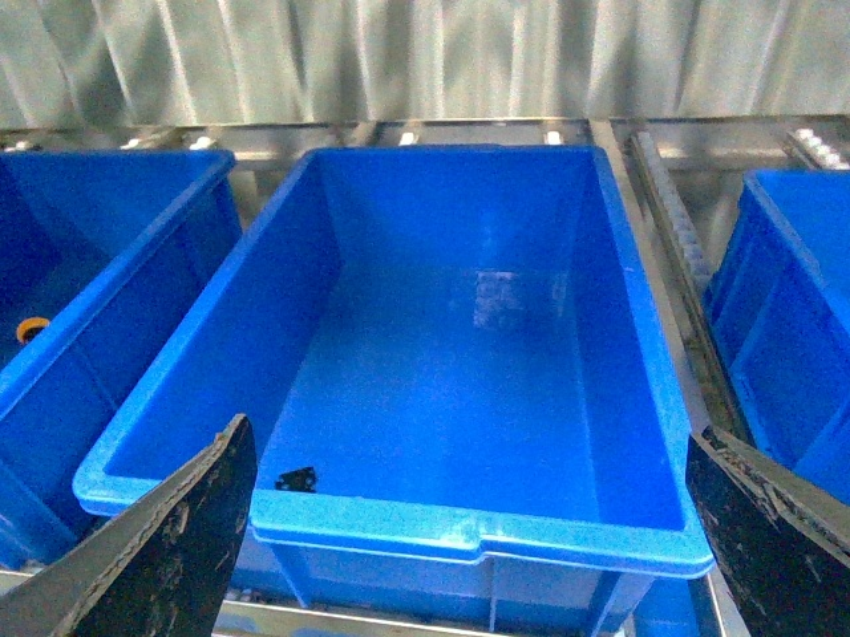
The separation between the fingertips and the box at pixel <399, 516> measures 18.6 centimetres.
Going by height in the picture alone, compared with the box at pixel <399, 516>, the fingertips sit higher.
